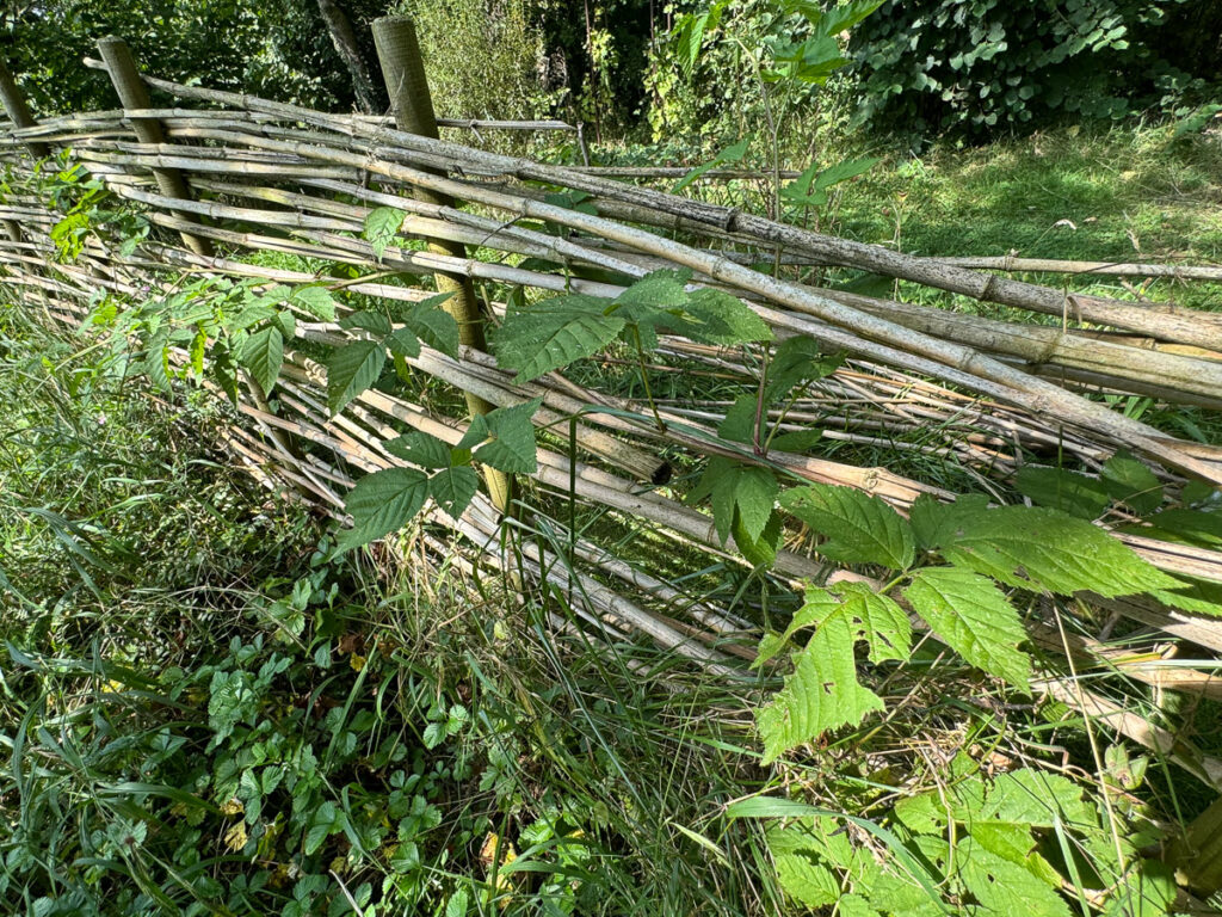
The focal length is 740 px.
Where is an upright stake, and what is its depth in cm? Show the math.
Pixel: (425, 125)
Endpoints: (393, 16), (506, 508)
Size in pixels = sqrt((506 - 393)^2 + (508 - 16)^2) = 505 px
Physical size: about 80.0 cm
Distance from the camera = focal length * physical size / size in pixels = 740 * 80.0 / 505 = 117.2 cm
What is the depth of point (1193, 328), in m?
0.771
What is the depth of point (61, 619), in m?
1.471
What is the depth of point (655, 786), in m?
1.039
